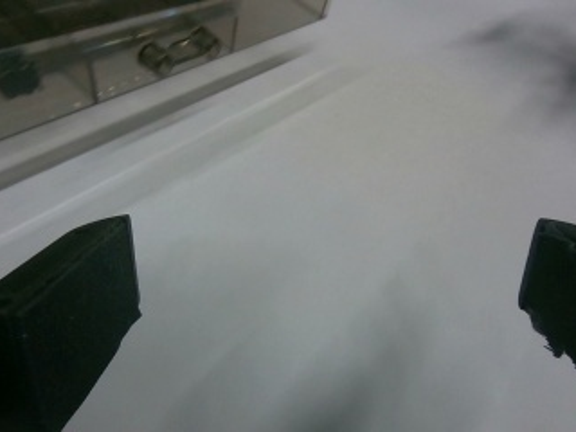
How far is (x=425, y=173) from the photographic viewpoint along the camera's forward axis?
8.11 inches

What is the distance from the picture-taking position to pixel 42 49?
125mm

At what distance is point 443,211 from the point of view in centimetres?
19.0

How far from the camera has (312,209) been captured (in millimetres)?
177

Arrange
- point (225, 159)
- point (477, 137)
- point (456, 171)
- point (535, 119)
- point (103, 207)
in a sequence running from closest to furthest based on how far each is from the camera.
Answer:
point (103, 207)
point (225, 159)
point (456, 171)
point (477, 137)
point (535, 119)

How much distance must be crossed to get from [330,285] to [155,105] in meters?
0.131

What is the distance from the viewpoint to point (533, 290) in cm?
8.1

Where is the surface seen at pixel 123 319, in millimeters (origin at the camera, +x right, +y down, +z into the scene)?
(-34, 21, 80)

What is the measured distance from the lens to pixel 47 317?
60 mm

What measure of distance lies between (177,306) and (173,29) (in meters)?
0.108

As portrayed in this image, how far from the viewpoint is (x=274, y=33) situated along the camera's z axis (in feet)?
0.683

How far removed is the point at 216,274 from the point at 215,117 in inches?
3.73

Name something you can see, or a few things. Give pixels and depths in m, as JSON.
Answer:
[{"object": "drawer handle", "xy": [179, 51], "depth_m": 0.164}]

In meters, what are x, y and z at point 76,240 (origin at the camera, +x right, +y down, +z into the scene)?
(-0.040, 0.005, 0.074)

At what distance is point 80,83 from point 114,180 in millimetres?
43

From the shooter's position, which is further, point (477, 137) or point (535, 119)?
point (535, 119)

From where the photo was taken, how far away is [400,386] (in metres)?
0.133

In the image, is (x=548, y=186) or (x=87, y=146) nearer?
(x=87, y=146)
